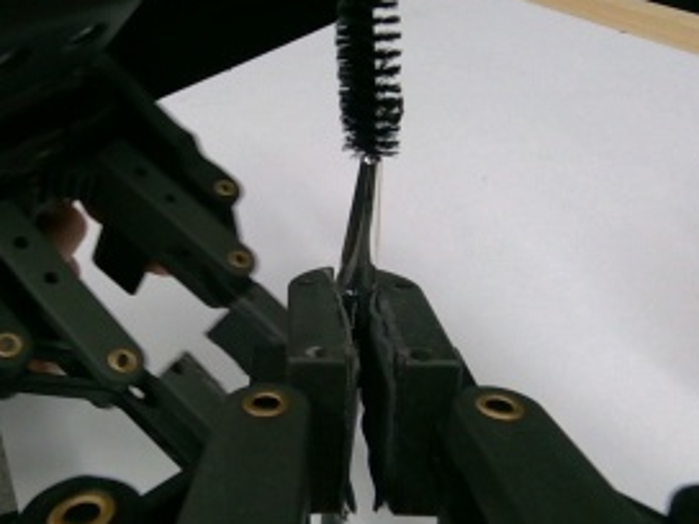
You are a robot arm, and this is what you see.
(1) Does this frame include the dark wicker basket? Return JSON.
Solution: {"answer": false}
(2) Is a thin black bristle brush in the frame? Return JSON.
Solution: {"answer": true}
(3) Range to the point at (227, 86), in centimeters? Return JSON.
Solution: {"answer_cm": 47.0}
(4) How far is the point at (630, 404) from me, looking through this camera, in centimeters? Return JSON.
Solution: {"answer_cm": 24.2}
